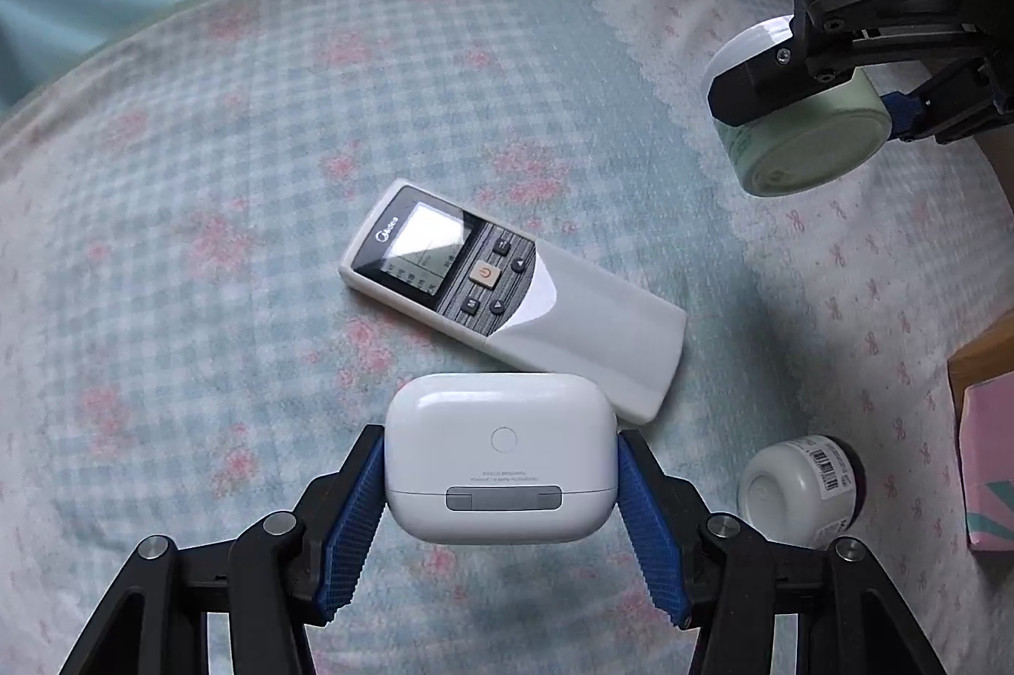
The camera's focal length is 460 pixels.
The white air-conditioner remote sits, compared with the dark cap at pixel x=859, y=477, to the left in the photo.
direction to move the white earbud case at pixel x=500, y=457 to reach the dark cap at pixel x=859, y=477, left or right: right
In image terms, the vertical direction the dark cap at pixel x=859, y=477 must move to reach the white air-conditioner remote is up.
